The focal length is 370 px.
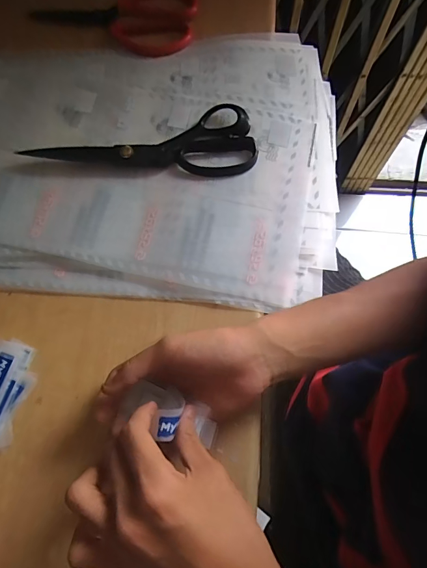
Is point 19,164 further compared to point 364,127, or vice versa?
point 364,127

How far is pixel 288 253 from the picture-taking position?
1.201 feet

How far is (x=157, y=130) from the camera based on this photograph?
40.6cm

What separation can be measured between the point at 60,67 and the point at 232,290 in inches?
13.15

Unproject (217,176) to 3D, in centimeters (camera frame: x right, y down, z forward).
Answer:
(0.4, -11.0, 38.3)

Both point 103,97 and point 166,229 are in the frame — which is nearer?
point 166,229

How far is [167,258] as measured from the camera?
35.5cm

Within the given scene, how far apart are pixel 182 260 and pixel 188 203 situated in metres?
0.063

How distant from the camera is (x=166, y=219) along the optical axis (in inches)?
14.61

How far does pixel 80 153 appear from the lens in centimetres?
38.5

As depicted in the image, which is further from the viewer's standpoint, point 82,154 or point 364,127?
point 364,127

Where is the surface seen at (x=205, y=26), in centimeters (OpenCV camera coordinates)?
(-1.0, -31.3, 45.6)

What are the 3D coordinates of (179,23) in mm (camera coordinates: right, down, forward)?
(-41, -315, 452)

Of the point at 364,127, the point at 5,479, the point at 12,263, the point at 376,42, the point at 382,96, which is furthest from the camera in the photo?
the point at 364,127

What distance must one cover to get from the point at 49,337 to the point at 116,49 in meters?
0.341

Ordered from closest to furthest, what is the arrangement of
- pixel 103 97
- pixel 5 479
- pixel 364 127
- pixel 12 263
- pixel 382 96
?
1. pixel 5 479
2. pixel 12 263
3. pixel 103 97
4. pixel 382 96
5. pixel 364 127

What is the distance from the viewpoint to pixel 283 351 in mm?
281

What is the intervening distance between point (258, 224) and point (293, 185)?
59mm

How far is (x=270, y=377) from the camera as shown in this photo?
0.279 meters

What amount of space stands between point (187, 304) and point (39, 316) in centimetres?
14.1

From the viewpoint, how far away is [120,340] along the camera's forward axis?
0.344 metres

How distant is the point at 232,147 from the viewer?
391mm

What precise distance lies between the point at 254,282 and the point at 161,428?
161 mm
